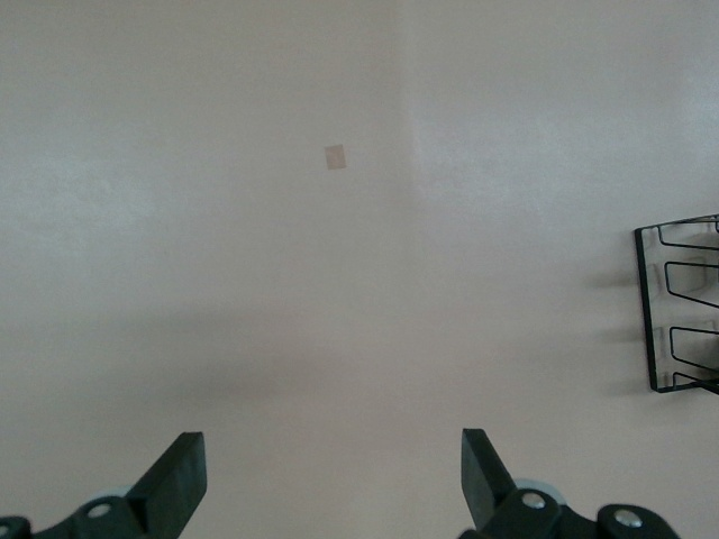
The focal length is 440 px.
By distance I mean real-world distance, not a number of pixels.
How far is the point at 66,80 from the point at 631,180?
0.733 m

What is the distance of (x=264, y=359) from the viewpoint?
57.8cm

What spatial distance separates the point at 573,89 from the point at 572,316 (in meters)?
0.294

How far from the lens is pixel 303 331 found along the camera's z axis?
1.886 ft

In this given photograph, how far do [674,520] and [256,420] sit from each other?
0.600 m

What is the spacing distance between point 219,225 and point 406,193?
0.244 m

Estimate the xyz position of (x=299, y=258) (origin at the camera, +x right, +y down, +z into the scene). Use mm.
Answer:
(-83, -20, 566)

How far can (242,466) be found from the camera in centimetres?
59.1

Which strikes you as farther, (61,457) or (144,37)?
(61,457)

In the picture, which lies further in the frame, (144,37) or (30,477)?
(30,477)

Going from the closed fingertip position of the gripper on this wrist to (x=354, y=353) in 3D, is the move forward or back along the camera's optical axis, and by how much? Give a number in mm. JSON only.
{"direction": "forward", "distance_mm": 415}

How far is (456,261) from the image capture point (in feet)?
1.871

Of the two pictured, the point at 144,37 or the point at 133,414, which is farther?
the point at 133,414

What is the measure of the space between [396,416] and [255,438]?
193 mm

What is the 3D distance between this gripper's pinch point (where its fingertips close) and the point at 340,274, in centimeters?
41.0

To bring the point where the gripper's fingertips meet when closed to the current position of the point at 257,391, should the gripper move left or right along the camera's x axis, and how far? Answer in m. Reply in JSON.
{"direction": "left", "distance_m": 0.130}

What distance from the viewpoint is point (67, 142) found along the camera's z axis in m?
0.547

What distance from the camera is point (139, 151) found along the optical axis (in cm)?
55.0

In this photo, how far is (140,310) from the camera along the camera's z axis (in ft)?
1.866

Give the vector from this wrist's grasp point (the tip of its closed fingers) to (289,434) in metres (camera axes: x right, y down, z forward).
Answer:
(-0.089, 0.154, 0.423)

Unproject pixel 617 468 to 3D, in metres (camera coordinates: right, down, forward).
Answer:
(0.354, 0.271, 0.600)

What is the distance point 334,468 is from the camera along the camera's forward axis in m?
0.593

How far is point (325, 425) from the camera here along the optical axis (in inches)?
23.12

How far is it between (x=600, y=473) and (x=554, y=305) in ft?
0.811

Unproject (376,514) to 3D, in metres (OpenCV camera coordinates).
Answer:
(0.019, 0.334, 0.601)
